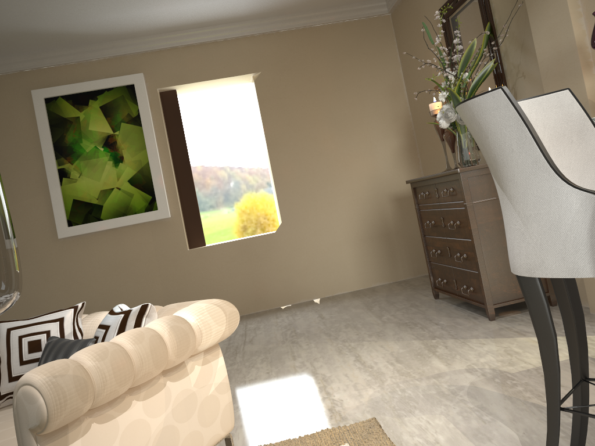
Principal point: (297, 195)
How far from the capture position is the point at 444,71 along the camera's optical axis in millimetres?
2704

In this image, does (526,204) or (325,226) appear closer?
(526,204)

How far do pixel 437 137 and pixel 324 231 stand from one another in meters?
1.18

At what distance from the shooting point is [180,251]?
4.14 m

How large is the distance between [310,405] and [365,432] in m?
0.38

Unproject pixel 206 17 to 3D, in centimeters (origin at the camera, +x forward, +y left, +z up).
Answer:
(404, 71, 140)

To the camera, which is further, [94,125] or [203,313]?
[94,125]

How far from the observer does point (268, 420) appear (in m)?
1.95

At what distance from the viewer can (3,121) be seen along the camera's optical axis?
4.03m

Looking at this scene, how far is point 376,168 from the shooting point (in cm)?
437

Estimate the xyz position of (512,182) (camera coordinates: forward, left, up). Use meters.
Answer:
(1.09, -0.46, 0.03)

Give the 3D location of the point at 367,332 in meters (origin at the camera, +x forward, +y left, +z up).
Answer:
(2.92, -0.40, -0.78)

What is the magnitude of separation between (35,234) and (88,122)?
96 centimetres

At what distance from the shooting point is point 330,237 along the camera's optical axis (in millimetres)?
4293

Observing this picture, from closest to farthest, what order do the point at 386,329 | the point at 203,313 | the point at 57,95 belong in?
the point at 203,313 < the point at 386,329 < the point at 57,95

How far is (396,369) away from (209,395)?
1.06m

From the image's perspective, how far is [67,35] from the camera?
3857 mm

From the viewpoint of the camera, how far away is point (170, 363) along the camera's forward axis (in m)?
1.31

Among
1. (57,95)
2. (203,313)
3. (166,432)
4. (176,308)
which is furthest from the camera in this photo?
(57,95)

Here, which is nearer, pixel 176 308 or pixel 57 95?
pixel 176 308

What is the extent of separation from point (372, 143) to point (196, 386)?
3.25 meters

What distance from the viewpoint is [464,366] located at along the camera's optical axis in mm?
2107

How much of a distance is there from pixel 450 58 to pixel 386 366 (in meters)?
1.62
